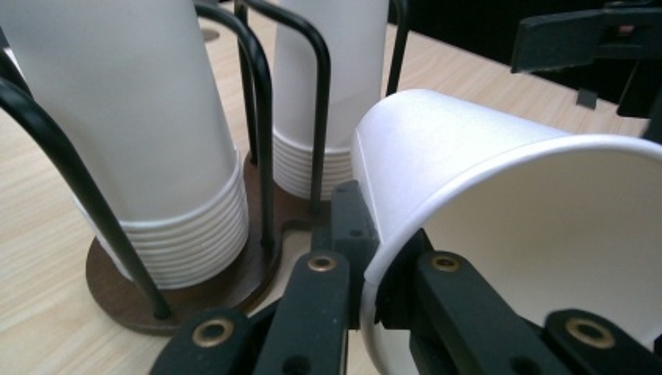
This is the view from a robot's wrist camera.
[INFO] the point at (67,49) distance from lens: 98 mm
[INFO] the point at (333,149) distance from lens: 201 mm
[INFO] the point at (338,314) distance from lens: 57 mm
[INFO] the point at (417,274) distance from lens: 70 mm
